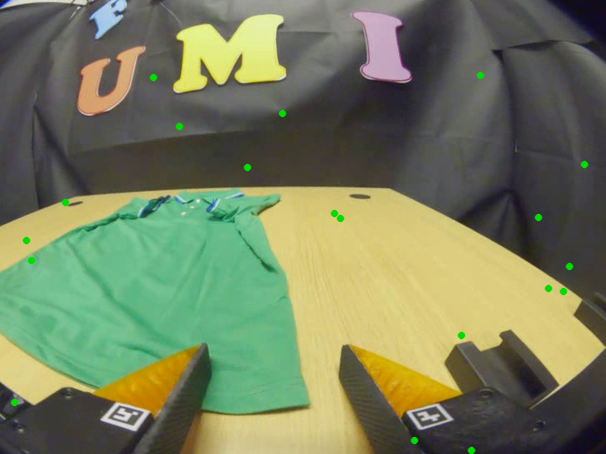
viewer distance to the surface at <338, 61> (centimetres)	61.5
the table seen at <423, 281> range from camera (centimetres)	27.6
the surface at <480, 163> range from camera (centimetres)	65.1
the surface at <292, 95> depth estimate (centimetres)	65.3
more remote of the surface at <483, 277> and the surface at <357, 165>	surface at <357, 165>
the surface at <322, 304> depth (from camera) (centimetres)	24.0
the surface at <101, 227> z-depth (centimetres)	38.6
